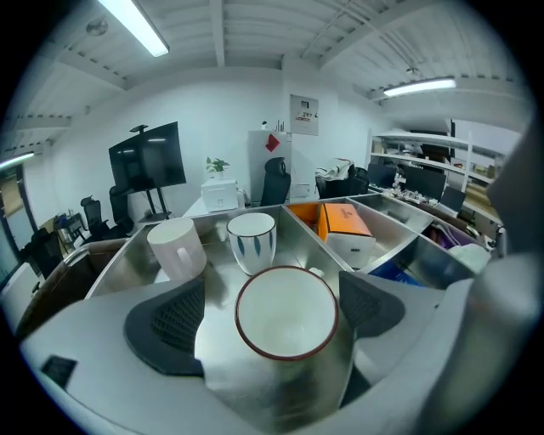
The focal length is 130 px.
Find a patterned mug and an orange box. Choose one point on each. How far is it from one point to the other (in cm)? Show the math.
Patterned mug: pixel (253, 241), depth ≈ 17.4 cm
Orange box: pixel (345, 222), depth ≈ 22.7 cm
Gap across the image ≈ 16.6 cm
Depth gap = 22.7 - 17.4 = 5.3 cm
Distance = √(gap across the image² + depth gap²) = √(16.6² + 5.3²) = 17.4 cm
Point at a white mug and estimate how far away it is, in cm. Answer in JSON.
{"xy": [177, 248], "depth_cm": 15.7}
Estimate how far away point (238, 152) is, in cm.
172.4
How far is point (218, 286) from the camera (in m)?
0.19
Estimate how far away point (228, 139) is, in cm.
161.6
